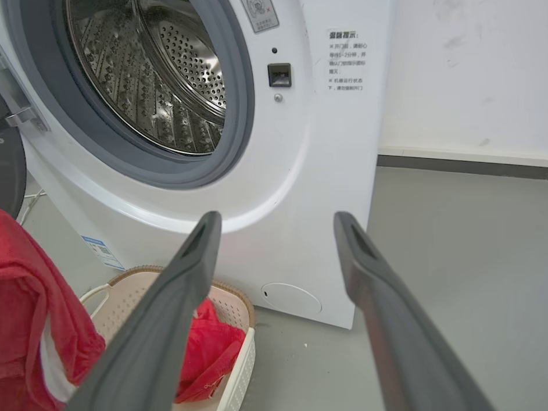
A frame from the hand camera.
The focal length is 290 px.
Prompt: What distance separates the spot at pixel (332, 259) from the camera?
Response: In camera coordinates, the spot at pixel (332, 259) has a depth of 41 cm.

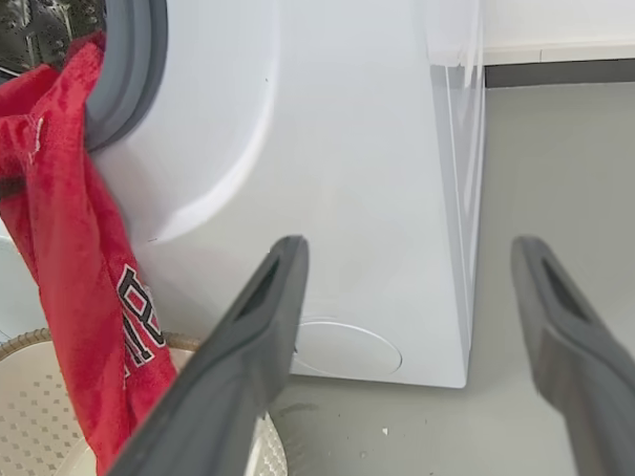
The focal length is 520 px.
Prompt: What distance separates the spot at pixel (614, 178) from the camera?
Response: In camera coordinates, the spot at pixel (614, 178) has a depth of 66 cm.

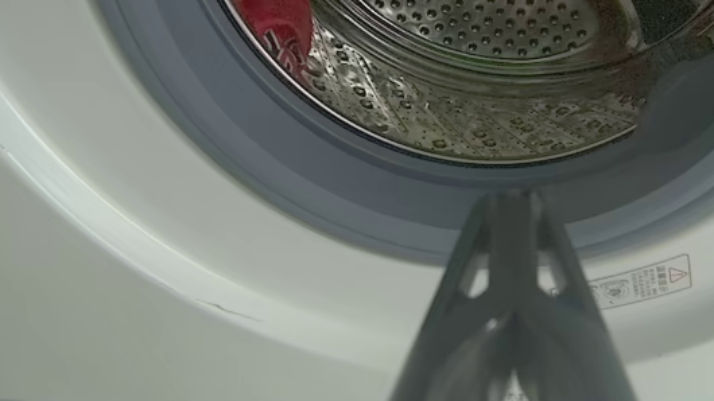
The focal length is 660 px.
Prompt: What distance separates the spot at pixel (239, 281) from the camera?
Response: In camera coordinates, the spot at pixel (239, 281) has a depth of 42 cm.

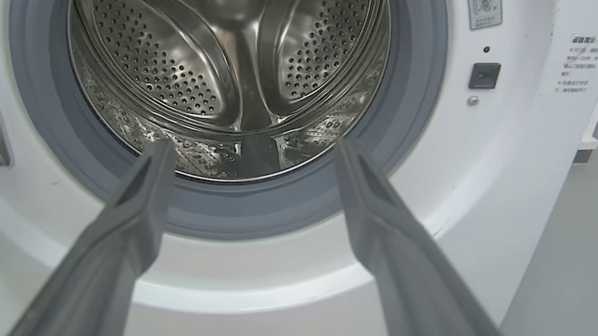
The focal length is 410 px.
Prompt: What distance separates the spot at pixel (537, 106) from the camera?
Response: In camera coordinates, the spot at pixel (537, 106) has a depth of 34 cm.

